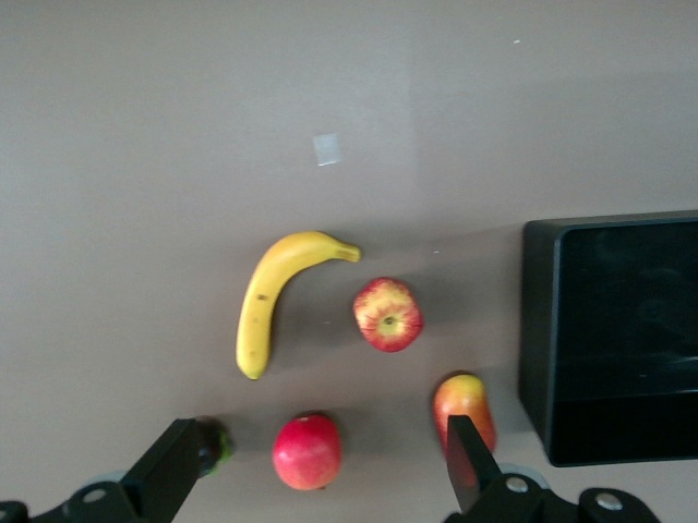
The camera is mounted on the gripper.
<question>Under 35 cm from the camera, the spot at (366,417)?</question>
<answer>Nope</answer>
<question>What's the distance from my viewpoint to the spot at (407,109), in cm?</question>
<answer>43.2</answer>
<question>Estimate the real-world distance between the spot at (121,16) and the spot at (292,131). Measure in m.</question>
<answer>0.198</answer>
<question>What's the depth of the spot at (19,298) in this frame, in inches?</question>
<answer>18.9</answer>
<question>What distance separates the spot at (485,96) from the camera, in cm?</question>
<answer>42.9</answer>
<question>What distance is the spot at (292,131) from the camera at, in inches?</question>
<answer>17.2</answer>
